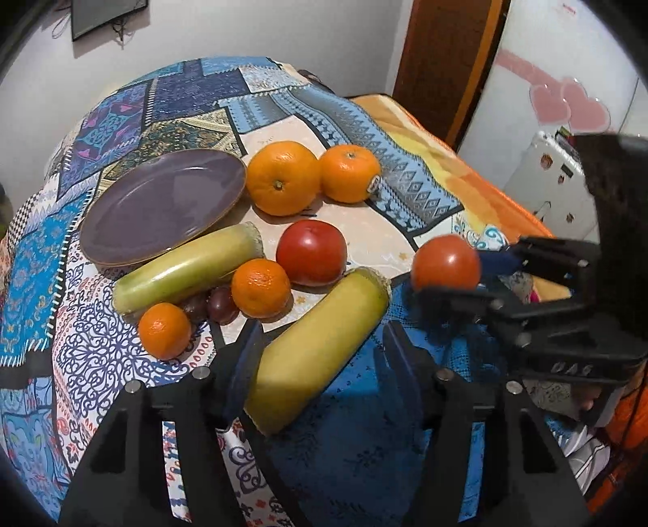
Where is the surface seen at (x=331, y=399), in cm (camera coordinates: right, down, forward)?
(0.4, 7.5, 12.2)

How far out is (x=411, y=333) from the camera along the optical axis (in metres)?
0.15

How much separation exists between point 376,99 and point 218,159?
252 mm

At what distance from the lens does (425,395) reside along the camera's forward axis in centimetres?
6.7

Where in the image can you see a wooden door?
(445, 61)

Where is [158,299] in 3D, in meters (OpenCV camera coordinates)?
(-0.103, 0.024, 0.128)

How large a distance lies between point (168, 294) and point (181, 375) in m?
0.05

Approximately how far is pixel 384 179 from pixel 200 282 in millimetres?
207

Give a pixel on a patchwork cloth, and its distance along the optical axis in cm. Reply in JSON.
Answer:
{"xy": [251, 93], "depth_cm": 38.4}

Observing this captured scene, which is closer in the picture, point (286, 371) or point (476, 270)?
point (286, 371)

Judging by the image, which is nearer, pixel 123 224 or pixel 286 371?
pixel 286 371

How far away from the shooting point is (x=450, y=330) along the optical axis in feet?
0.50

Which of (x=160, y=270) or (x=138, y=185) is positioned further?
(x=138, y=185)

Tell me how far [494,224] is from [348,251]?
18.2 centimetres

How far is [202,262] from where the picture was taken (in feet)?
0.47

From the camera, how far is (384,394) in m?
0.12

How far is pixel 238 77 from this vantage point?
1.324 feet

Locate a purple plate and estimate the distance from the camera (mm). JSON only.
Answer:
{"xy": [162, 204], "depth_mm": 207}

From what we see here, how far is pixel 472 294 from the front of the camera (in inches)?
4.37

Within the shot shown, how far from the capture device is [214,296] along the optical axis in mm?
146
